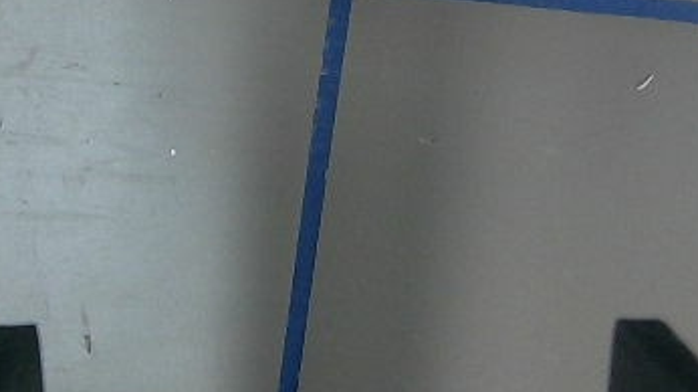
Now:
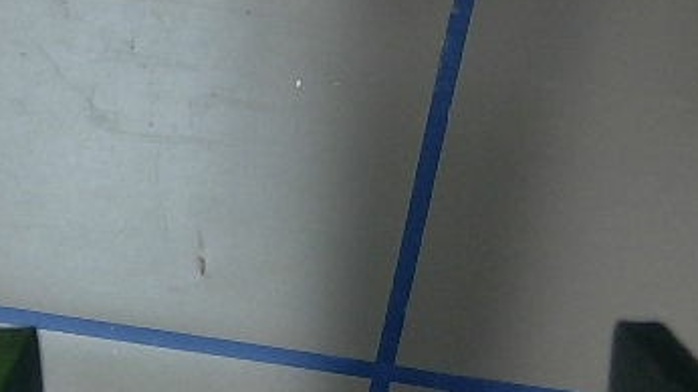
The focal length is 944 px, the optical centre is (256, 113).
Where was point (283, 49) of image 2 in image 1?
[155, 119]
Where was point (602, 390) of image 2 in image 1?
out of view
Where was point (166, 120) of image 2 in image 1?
[40, 197]
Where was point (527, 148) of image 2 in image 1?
[407, 205]
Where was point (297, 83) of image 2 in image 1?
[172, 153]
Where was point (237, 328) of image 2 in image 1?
out of view
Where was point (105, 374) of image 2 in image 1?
out of view
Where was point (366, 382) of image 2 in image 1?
out of view
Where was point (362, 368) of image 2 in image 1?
out of view
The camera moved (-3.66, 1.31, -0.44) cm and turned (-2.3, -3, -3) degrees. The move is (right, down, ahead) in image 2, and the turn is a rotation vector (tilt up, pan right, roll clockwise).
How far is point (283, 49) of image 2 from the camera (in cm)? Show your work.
Same point in image 1: (155, 119)
Lens distortion: small
Without the rotation = (155, 119) rotated by (2.3, 3, 3) degrees = (206, 77)
Shift in x = 206 - 283 = -77 px
Pixels from centre = 206 - 256 = -50 px
Depth = (focal length * move right - pixels from centre * move ahead) / shift = (944 * (-3.66) - (-50) * (-0.44)) / (-77) = (-3455.04 - 22) / (-77) = -3477.04 / (-77) = 45.2 cm
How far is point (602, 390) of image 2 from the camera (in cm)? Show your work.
Same point in image 1: out of view, so can't triangulate
Depth by eye ~ 49.2 cm
